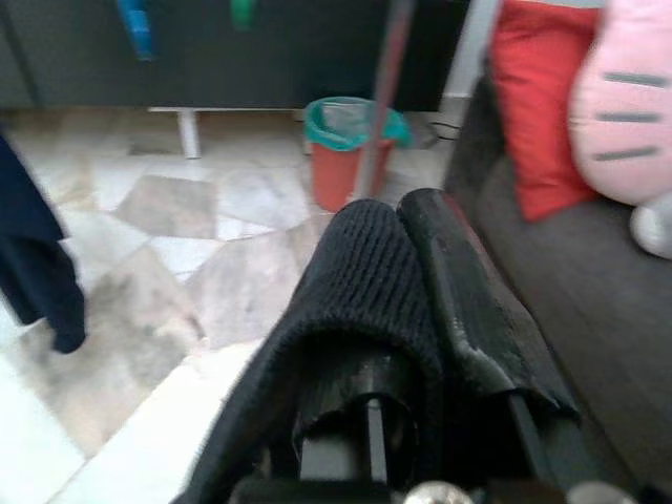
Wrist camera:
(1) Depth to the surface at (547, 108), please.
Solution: 26 inches
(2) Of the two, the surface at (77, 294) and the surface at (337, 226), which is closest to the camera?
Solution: The surface at (337, 226)
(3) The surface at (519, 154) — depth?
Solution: 28 inches
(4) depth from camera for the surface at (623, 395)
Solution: 22 inches
